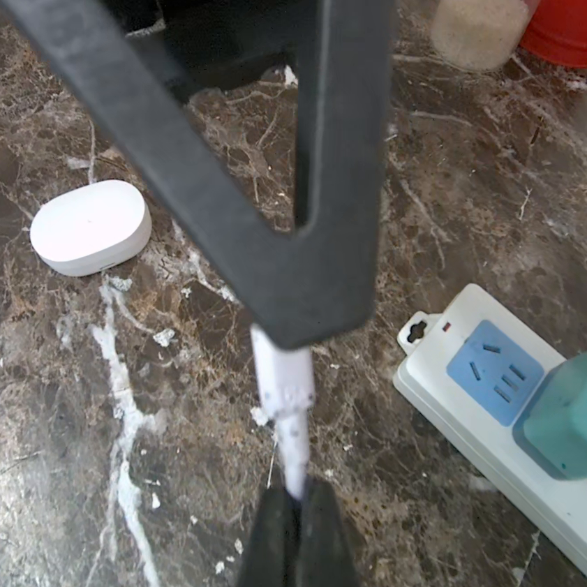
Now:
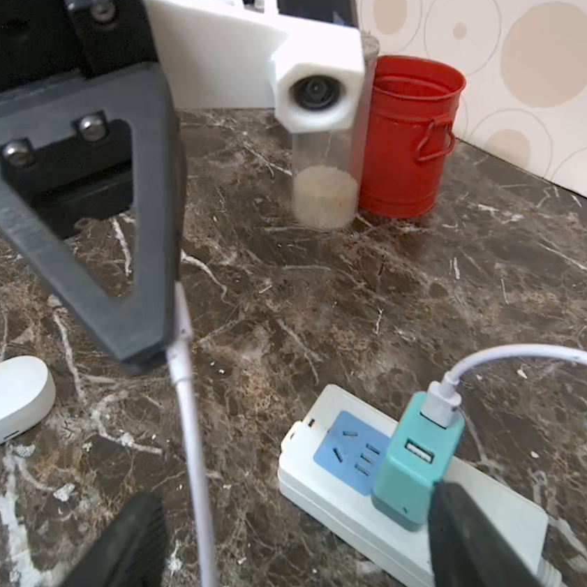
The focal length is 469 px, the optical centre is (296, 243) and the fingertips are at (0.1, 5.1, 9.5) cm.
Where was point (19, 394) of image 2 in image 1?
[116, 227]
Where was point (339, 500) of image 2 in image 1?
[469, 419]
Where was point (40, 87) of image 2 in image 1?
out of view
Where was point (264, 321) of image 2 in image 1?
[385, 179]
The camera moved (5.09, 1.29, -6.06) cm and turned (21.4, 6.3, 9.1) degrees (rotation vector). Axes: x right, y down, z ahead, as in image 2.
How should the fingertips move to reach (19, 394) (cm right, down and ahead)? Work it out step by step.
Match in image 1: (116, 227)
Lens distortion: small, but non-square pixels can throw off triangulation
Depth ≈ 27.9 cm
Right of the camera ≈ -16.5 cm
Down from the camera ≈ 8.3 cm
Offset = (right, down, depth) - fingertips = (-16.5, 8.3, 27.9) - (0.1, 5.1, 9.5) = (-16.6, 3.2, 18.4) cm
If I closed now, would that point be between the fingertips? no
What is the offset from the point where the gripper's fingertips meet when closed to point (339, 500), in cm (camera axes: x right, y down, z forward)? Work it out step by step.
Match in image 1: (469, 419)
Lens distortion: small
Corrected for the turn = (469, 419) rotated by (-21.4, -6.3, -9.1) degrees = (491, 614)
Parallax in x = 491 - 339 = 152 px
Pixels from centre = 491 - 296 = 195 px
Depth = (focal length × move right - pixels from centre × move ahead) / parallax = (469 × 5.09 - 195 × (-6.06)) / 152 = (2387.21 - (-1181.7)) / 152 = 3568.91 / 152 = 23.5 cm
Right of the camera ≈ 2.2 cm
Down from the camera ≈ 12.0 cm
Offset = (right, down, depth) - fingertips = (2.2, 12.0, 23.5) - (0.1, 5.1, 9.5) = (2.1, 6.9, 14.0) cm
If I closed now, would that point be between the fingertips? no
